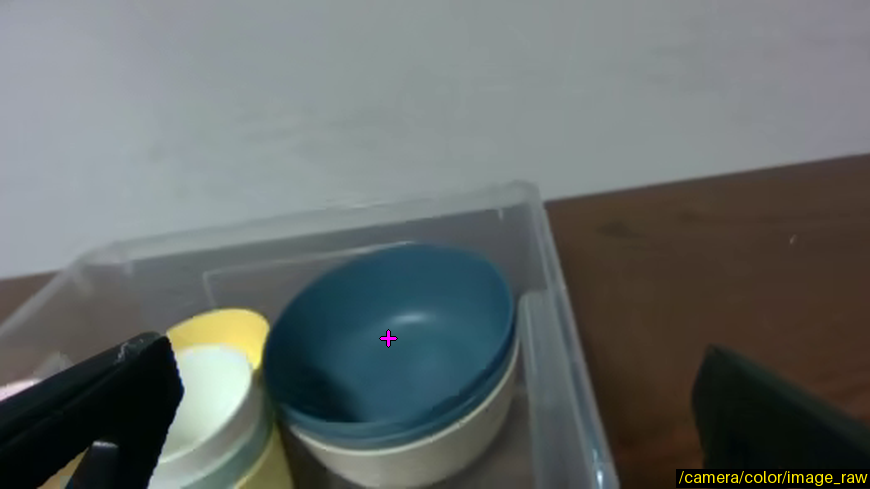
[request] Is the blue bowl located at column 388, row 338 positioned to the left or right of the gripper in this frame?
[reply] left
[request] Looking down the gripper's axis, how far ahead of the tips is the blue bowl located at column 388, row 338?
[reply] ~25.3 cm
